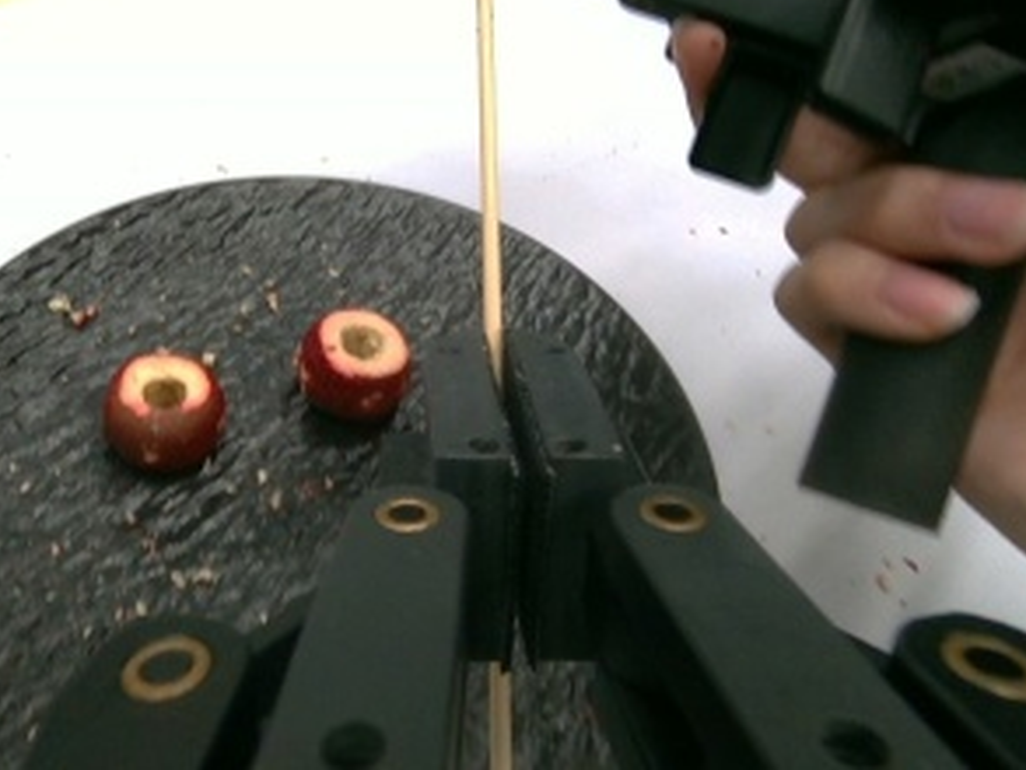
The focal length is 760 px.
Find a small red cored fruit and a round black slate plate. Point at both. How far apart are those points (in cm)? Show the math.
Small red cored fruit: at (166, 397), depth ≈ 19.5 cm
Round black slate plate: at (22, 544), depth ≈ 16.9 cm
Difference in the image plane ≈ 4.0 cm
Depth difference = 19.5 − 16.9 = 2.6 cm
Distance = √(difference in the image plane² + depth difference²) = √(4.0² + 2.6²) = 4.8 cm
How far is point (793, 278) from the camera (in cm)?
14.8
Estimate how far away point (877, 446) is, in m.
0.130
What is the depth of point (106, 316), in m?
0.219
